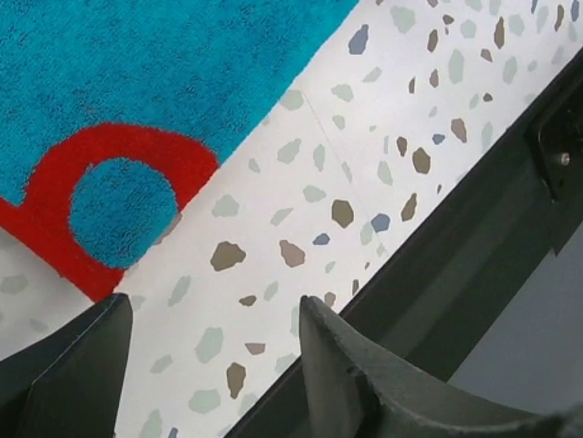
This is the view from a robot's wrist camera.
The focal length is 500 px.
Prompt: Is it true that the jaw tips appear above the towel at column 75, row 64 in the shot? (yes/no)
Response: No.

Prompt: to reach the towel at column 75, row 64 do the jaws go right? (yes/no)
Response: No.

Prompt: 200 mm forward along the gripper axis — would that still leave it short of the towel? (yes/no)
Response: No.

